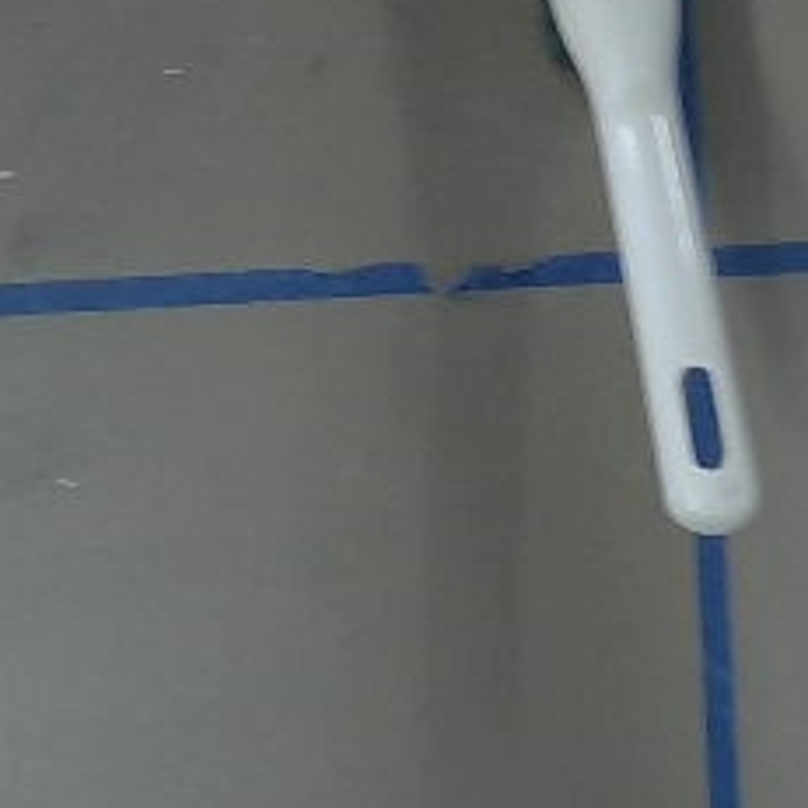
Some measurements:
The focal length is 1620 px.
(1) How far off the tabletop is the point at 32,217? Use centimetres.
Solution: Approximately 0.0 centimetres.
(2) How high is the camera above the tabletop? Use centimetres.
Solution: Approximately 49.9 centimetres.
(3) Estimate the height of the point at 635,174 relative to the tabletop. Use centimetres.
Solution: Approximately 5.9 centimetres.
